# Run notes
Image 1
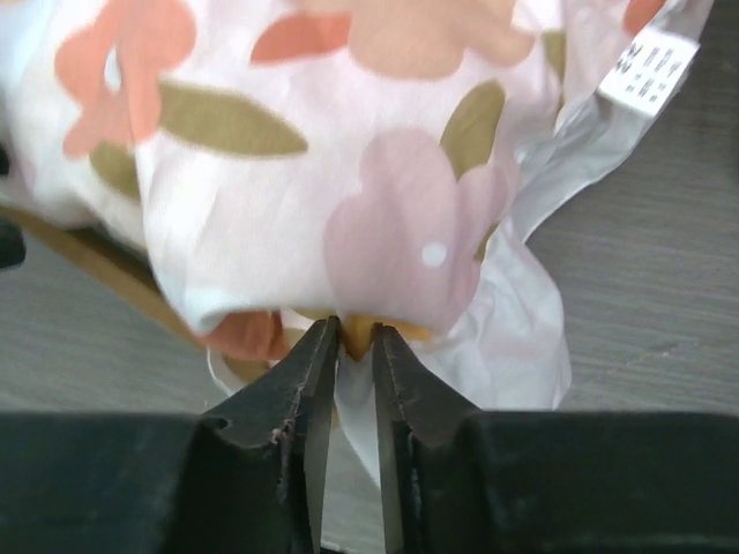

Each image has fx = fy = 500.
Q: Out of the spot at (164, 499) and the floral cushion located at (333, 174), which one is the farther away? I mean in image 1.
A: the floral cushion located at (333, 174)
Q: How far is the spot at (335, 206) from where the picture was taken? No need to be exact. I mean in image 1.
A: 123 millimeters
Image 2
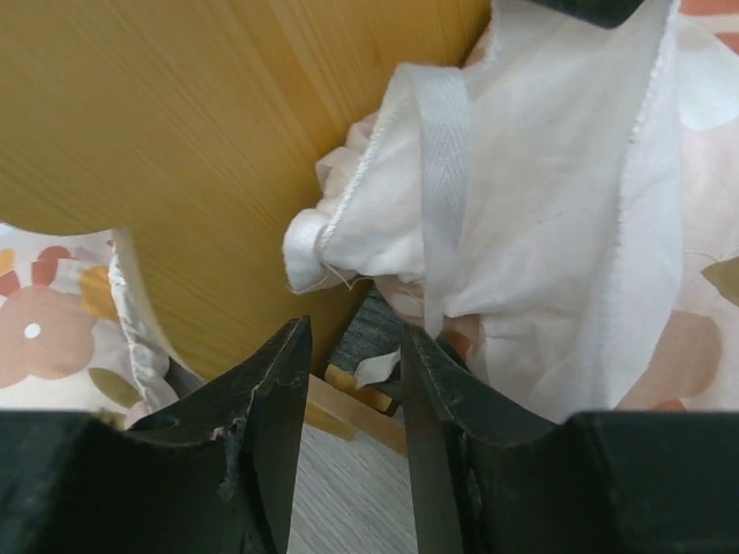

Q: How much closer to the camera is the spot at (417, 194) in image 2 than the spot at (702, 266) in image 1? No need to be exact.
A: 161 millimeters
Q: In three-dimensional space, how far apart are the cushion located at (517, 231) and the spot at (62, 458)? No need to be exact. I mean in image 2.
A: 103 millimeters
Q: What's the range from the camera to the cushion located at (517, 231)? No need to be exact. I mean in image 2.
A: 117 millimeters
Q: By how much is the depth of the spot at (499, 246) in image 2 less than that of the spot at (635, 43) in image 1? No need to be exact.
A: 64 millimeters
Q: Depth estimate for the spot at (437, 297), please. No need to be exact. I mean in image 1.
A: 142 millimeters
